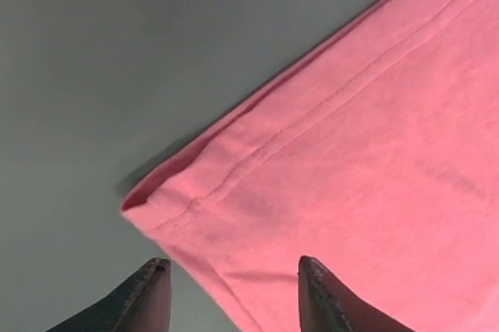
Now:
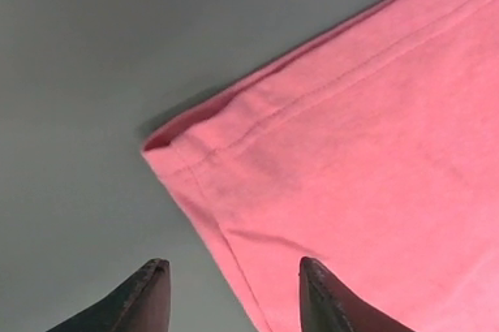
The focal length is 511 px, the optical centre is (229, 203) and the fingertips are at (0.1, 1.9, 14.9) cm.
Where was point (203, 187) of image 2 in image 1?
[190, 236]
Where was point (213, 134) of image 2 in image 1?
[190, 184]
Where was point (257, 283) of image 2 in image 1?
[266, 321]
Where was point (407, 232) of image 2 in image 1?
[420, 251]
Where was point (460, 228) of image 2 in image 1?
[481, 239]
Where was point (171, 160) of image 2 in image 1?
[152, 216]
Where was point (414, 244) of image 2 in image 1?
[431, 262]
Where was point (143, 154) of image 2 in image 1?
[123, 213]
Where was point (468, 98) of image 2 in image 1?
[466, 105]
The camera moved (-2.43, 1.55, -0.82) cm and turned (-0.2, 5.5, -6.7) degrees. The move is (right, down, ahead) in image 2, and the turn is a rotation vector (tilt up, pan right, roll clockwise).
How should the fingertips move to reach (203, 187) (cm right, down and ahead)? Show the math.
Match in image 1: (190, 236)
Lens distortion: small
Without the rotation = (190, 236) rotated by (0.2, -5.5, 6.7) degrees = (137, 227)
Parallax in x = 137 - 203 = -66 px
Pixels from centre = 137 - 229 = -92 px
Depth = (focal length * move right - pixels from centre * move ahead) / parallax = (511 * (-2.43) - (-92) * (-0.82)) / (-66) = (-1241.73 - 75.44) / (-66) = -1317.17 / (-66) = 20.0 cm
Right of the camera = (x - centre x) * depth / focal length = (203 - 229) * 20.0 / 511 = -1.0 cm
Down from the camera = (y - centre y) * depth / focal length = (187 - 203) * 20.0 / 511 = -0.6 cm
Offset = (right, down, depth) - fingertips = (-1.0, -0.6, 20.0) - (0.1, 1.9, 14.9) = (-1.1, -2.5, 5.1) cm
Would closing now pinch that exact spot? no
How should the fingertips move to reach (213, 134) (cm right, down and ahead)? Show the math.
Match in image 1: (190, 184)
Lens distortion: small
Without the rotation = (190, 184) rotated by (0.2, -5.5, 6.7) degrees = (143, 175)
Parallax in x = 143 - 213 = -70 px
Pixels from centre = 143 - 229 = -86 px
Depth = (focal length * move right - pixels from centre * move ahead) / parallax = (511 * (-2.43) - (-86) * (-0.82)) / (-70) = (-1241.73 - 70.52) / (-70) = -1312.25 / (-70) = 18.7 cm
Right of the camera = (x - centre x) * depth / focal length = (213 - 229) * 18.7 / 511 = -0.6 cm
Down from the camera = (y - centre y) * depth / focal length = (134 - 203) * 18.7 / 511 = -2.5 cm
Offset = (right, down, depth) - fingertips = (-0.6, -2.5, 18.7) - (0.1, 1.9, 14.9) = (-0.7, -4.4, 3.8) cm
Would closing now pinch that exact spot? no
